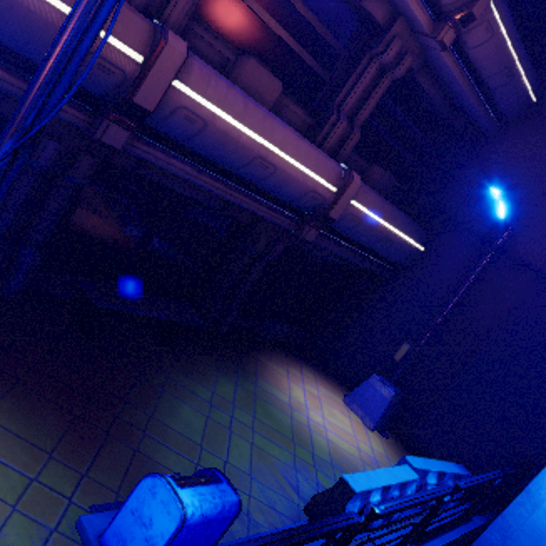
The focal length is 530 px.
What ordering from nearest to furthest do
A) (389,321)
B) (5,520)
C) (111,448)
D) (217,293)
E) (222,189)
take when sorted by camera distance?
(5,520) → (111,448) → (222,189) → (217,293) → (389,321)

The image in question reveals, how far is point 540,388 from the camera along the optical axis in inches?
526

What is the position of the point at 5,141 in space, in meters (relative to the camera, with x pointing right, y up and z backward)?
(-1.22, 0.61, -2.41)

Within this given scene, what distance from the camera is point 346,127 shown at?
1096 cm

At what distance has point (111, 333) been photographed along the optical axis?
9417mm

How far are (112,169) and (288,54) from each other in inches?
150

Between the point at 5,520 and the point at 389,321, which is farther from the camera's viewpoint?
the point at 389,321

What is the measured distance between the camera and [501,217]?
12.1 meters

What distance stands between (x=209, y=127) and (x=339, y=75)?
3925 millimetres

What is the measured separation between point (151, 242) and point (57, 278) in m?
1.87

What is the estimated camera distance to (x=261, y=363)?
41.0 ft

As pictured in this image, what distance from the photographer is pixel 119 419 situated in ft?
24.6

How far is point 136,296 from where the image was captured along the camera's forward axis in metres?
9.44

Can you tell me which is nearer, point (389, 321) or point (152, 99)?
point (152, 99)

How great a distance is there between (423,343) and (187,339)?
5.82 metres

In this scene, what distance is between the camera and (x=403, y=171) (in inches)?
553

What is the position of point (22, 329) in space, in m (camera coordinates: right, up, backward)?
(-3.69, -0.82, -7.90)

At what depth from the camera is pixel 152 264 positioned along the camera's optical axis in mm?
10563

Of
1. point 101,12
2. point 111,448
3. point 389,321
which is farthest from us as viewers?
point 389,321

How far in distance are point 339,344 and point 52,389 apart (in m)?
9.64

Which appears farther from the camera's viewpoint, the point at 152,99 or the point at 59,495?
the point at 152,99

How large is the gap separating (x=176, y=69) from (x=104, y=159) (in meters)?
2.09

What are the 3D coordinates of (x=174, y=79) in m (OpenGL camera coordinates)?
(-1.32, 2.62, -7.05)
